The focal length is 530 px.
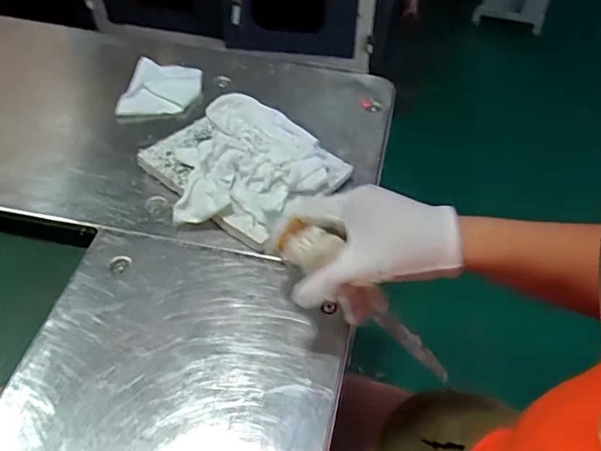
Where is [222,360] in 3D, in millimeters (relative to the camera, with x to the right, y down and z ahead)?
(-58, 103, 408)

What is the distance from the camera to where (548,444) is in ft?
0.86

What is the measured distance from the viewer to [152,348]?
413mm

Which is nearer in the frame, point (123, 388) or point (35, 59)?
point (123, 388)

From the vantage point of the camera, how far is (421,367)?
1.20 metres

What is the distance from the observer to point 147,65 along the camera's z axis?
2.039 feet

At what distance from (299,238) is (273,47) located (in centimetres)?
142.2

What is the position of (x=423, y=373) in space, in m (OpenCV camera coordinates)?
(0.282, 0.340, 1.201)

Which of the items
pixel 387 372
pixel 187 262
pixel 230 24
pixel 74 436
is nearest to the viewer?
pixel 74 436

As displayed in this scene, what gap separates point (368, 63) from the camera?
1846 millimetres

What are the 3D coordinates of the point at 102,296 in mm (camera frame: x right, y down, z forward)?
(-159, 57, 441)

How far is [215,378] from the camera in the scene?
398 millimetres

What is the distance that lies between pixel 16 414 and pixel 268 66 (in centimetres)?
43.5

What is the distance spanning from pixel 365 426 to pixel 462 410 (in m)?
0.14

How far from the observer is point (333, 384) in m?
0.39

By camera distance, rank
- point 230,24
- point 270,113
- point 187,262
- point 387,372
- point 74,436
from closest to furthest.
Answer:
point 74,436, point 187,262, point 270,113, point 387,372, point 230,24

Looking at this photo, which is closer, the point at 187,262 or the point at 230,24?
the point at 187,262

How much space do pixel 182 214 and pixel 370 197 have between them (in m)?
0.18

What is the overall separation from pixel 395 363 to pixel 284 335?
0.84 meters

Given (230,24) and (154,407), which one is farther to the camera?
(230,24)

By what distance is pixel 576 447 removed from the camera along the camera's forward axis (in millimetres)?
241

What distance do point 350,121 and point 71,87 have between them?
433 millimetres

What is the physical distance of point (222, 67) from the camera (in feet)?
2.04
